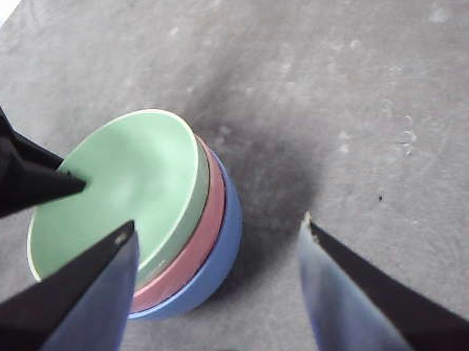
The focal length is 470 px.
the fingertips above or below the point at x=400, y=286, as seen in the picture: above
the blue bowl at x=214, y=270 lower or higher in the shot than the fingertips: lower
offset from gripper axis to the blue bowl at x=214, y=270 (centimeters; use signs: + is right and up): [-0.3, -12.0]
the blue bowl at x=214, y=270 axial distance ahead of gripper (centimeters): 14.3
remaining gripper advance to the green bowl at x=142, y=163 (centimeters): 25.0
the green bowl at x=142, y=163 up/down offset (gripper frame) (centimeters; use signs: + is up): -9.0
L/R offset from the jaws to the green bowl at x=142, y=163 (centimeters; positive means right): -6.4
